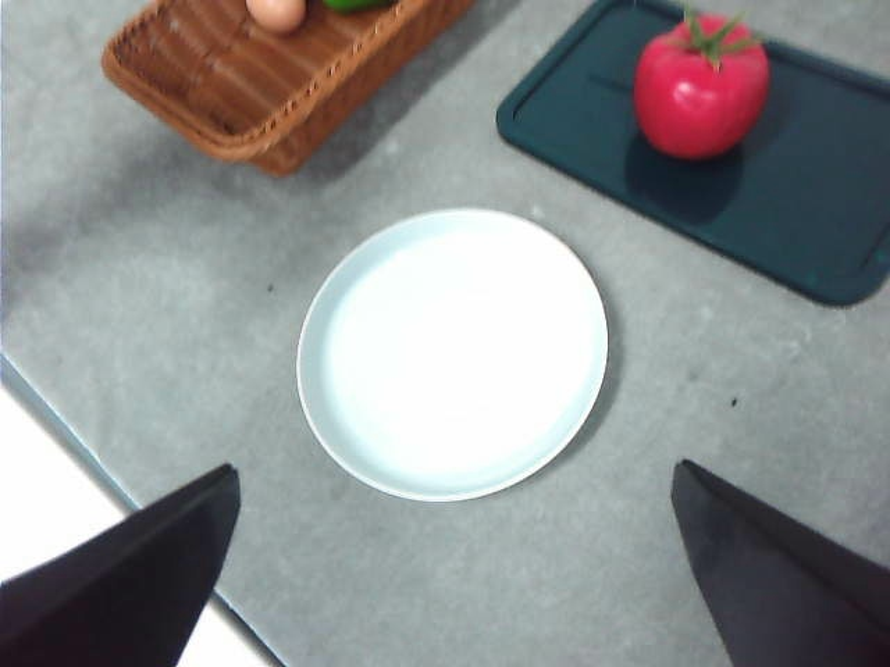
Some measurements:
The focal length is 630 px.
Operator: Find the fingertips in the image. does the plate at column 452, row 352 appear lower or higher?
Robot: Higher.
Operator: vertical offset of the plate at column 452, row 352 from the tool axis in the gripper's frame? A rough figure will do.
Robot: Down 8 centimeters.
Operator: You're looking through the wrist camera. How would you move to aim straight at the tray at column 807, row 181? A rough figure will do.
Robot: Right 22 centimeters / up 2 centimeters.
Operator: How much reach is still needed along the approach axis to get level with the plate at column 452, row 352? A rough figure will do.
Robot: 25 centimeters.
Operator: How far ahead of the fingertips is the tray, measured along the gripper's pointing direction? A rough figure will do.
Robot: 29 centimeters.
